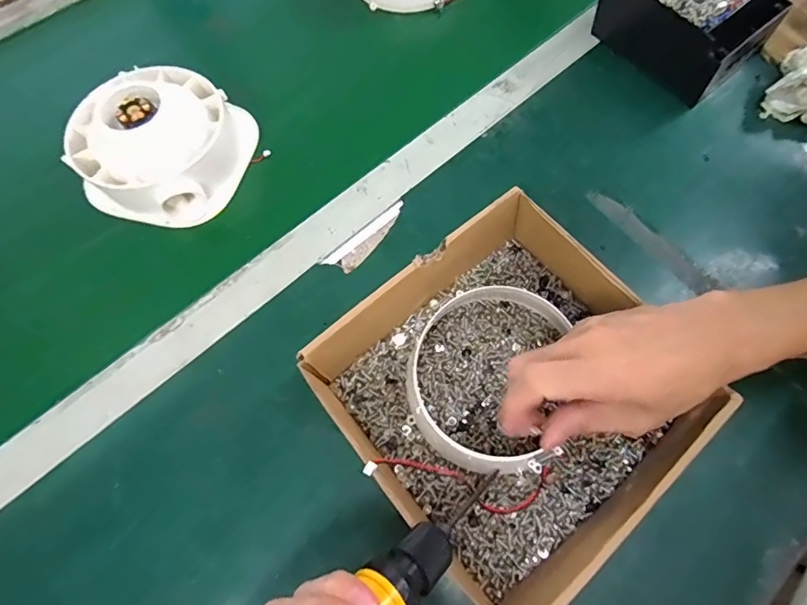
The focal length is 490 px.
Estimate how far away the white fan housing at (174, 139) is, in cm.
42.4
